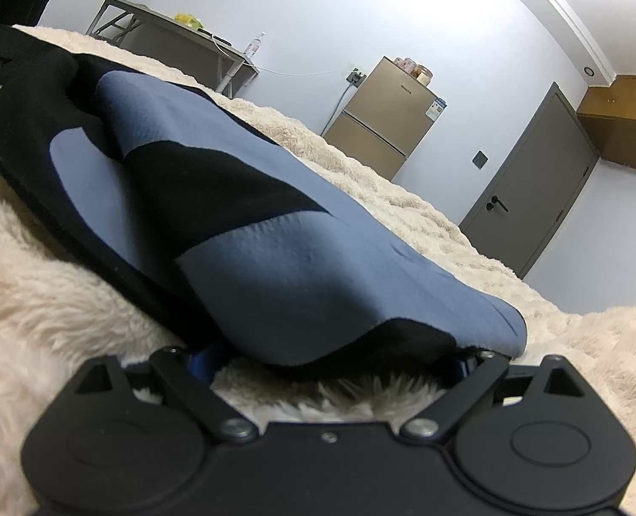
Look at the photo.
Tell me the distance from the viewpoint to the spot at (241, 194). Depth: 0.12 meters.
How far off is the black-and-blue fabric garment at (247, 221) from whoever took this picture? Roughly 0.12 meters.
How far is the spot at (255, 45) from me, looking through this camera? Roughly 1.39 meters.
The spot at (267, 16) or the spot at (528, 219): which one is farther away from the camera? The spot at (528, 219) is deeper.
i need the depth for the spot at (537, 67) Looks like 1.52 meters.
